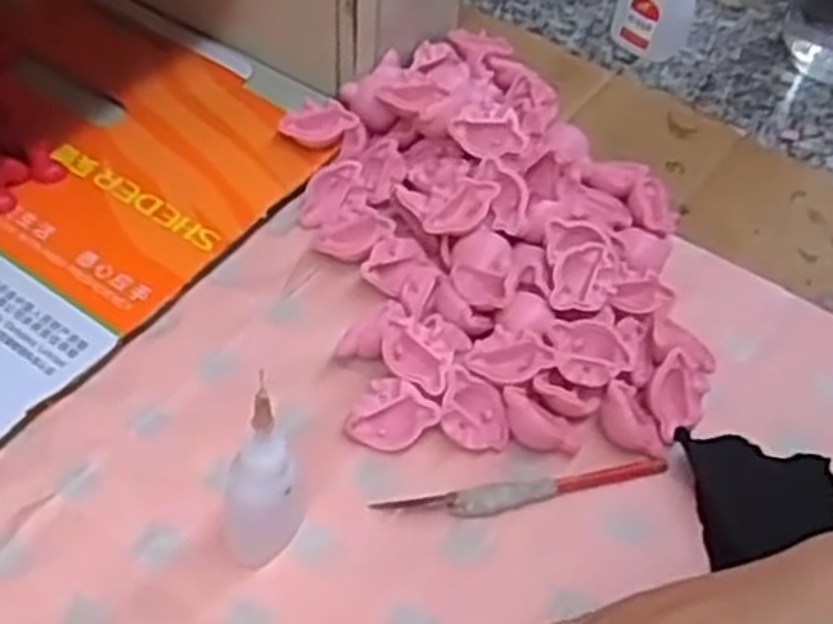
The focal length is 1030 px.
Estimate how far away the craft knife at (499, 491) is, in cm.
41.5
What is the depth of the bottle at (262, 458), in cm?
36.1
